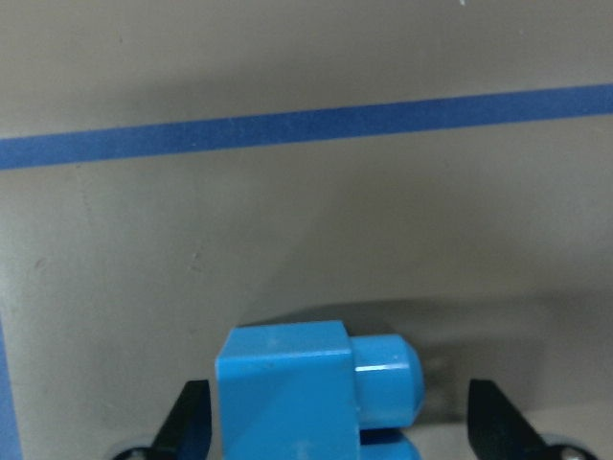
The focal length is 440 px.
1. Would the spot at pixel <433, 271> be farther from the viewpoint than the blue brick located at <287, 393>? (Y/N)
Y.
